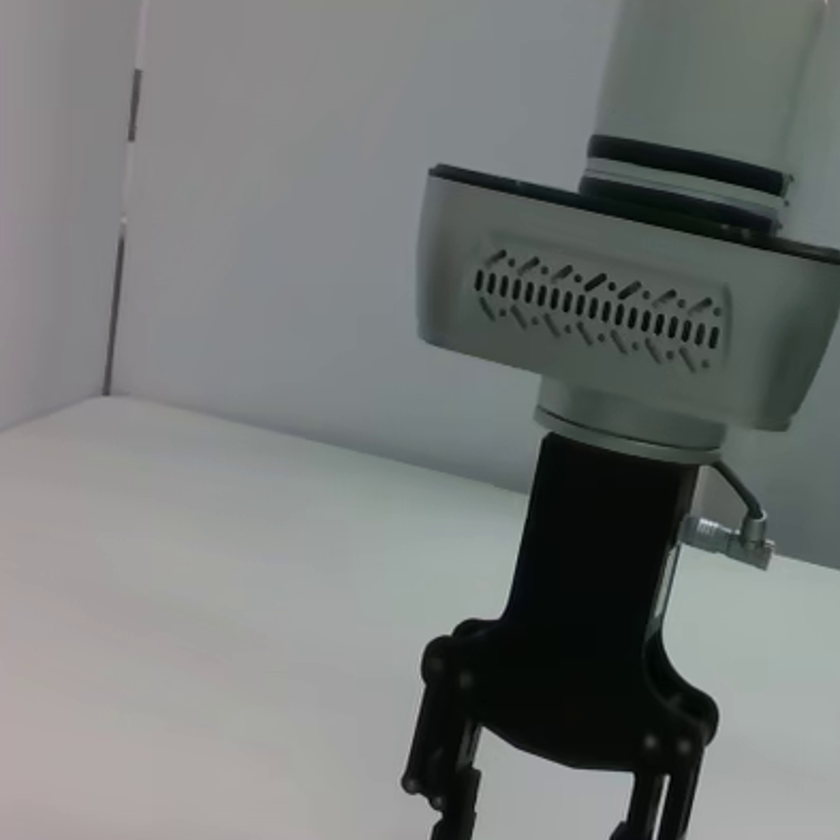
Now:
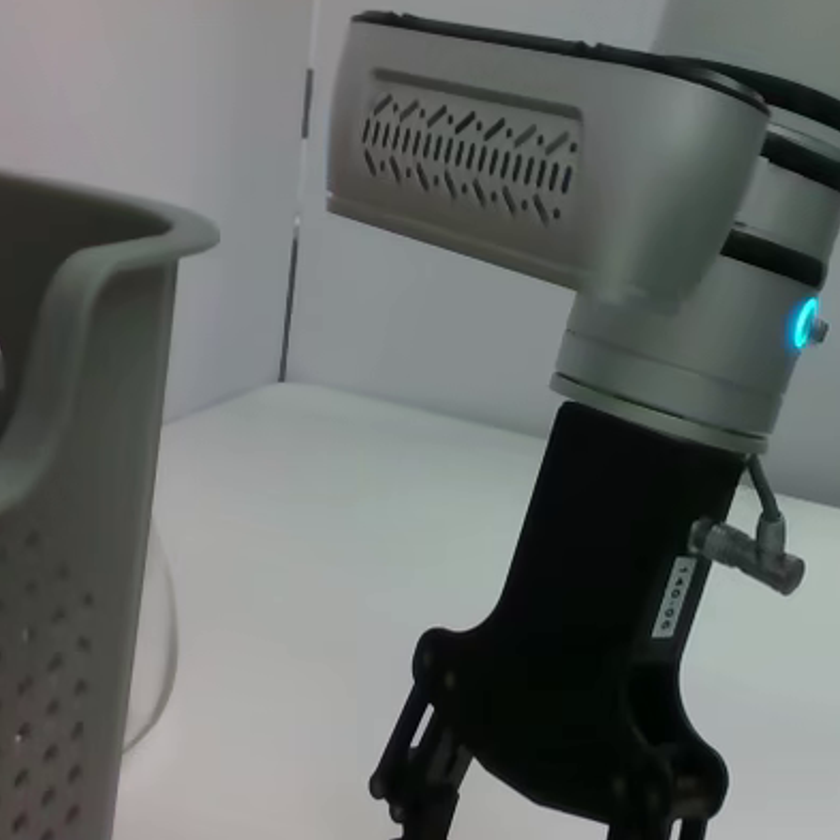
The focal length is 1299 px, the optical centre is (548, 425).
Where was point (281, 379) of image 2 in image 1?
[105, 392]
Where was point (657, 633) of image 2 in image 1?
moved
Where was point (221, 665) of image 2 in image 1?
[20, 712]
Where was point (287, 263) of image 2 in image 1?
[112, 270]
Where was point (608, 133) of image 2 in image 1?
moved
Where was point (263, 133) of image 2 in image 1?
[85, 133]
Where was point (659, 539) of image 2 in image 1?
moved
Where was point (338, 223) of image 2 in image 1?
[168, 229]
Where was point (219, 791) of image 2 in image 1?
out of view
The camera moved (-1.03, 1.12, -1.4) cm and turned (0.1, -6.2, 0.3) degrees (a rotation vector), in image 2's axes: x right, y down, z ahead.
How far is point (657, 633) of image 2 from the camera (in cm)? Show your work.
In image 1: it moved, so can't triangulate
Depth ≈ 27.8 cm
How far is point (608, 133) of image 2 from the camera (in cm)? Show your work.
In image 1: it moved, so can't triangulate
Depth ≈ 24.0 cm
